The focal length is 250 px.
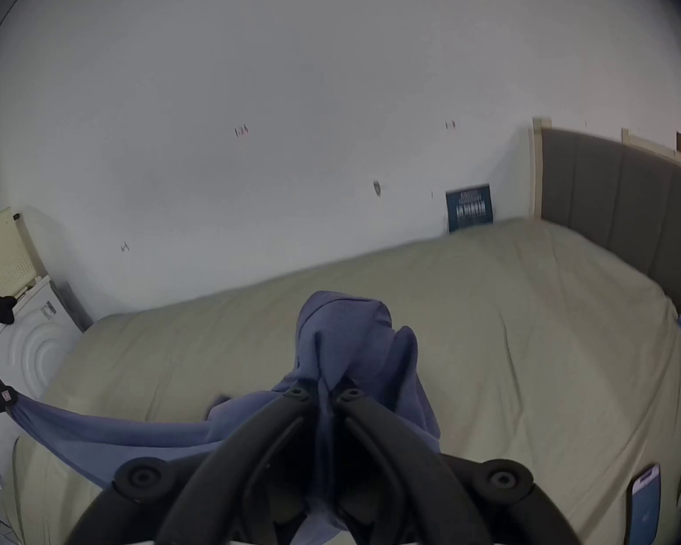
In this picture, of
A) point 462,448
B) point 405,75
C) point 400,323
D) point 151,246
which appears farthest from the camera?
point 151,246

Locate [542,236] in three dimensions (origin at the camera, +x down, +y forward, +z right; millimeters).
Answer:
(-102, 572, 591)

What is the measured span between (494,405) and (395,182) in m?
0.636

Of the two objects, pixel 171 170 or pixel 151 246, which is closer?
pixel 171 170

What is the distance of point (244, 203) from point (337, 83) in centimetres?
45.2

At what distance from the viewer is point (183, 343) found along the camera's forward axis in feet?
1.880

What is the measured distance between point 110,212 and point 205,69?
0.639 meters

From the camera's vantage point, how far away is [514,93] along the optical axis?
1.850 feet

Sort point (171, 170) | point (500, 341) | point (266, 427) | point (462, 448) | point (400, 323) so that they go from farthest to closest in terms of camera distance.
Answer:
point (171, 170), point (400, 323), point (500, 341), point (462, 448), point (266, 427)

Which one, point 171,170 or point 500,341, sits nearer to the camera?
point 500,341

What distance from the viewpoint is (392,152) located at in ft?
2.204

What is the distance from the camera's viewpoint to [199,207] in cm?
70.4

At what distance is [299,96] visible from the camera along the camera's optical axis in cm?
57.5

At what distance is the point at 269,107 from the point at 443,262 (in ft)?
2.081

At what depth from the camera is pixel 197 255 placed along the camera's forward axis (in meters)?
0.785

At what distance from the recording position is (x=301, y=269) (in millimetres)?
841

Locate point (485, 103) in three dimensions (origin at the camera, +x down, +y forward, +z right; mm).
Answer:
(-531, 591, 469)

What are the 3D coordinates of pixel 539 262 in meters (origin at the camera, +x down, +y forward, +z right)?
(-0.022, 0.489, 0.487)

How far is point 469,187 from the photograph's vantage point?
2.406 feet

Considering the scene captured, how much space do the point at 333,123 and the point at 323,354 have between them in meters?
0.680

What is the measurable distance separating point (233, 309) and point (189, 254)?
313 millimetres

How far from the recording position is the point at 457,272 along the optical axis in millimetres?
563

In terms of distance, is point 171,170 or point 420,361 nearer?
point 420,361
